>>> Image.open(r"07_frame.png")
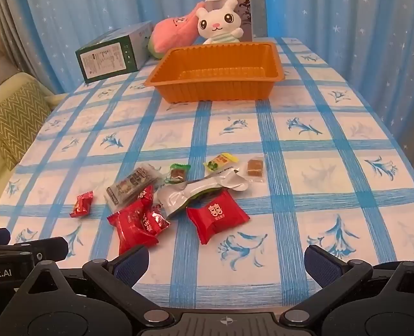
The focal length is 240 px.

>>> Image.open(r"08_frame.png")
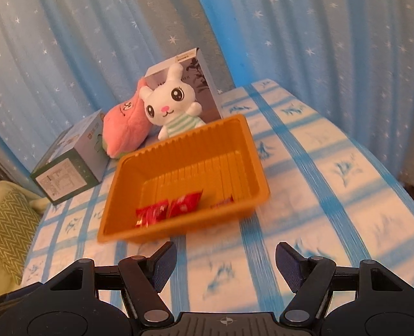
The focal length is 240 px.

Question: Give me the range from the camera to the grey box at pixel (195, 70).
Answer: Close to 51.9 cm.

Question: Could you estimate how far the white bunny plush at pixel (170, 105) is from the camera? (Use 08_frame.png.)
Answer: Depth: 49.1 cm.

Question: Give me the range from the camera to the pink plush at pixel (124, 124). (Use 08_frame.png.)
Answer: 59.3 cm or so.

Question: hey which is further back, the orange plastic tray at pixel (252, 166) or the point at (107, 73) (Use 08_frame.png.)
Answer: It's the point at (107, 73).

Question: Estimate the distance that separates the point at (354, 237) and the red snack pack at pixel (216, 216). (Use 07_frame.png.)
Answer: I get 16.7 cm.

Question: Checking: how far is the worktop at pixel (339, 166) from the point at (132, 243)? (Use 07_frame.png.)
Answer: Around 30.0 cm.

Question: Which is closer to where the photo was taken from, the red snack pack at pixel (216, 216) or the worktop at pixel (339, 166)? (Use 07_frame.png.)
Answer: The red snack pack, it seems.

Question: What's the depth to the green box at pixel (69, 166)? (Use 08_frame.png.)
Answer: Close to 55.9 cm.

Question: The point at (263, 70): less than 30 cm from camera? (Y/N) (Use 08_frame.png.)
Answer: N.

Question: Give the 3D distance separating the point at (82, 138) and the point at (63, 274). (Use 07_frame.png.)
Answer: My estimate is 46.6 cm.

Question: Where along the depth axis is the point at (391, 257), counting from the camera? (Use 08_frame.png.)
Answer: Somewhere near 20.9 cm.

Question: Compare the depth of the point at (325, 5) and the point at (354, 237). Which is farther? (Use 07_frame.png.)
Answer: The point at (325, 5) is deeper.

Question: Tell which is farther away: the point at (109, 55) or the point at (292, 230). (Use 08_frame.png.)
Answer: The point at (109, 55) is the more distant one.

